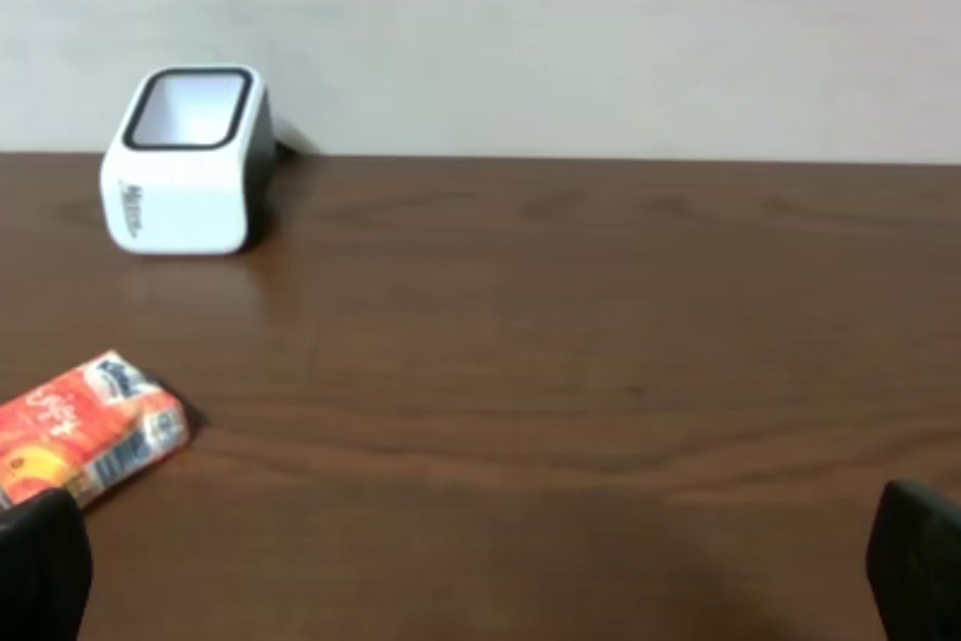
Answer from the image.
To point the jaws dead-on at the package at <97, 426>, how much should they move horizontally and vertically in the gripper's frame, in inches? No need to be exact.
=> left by 6 inches, down by 5 inches
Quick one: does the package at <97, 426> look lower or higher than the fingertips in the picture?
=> higher
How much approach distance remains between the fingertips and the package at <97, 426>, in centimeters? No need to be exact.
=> about 19 centimeters
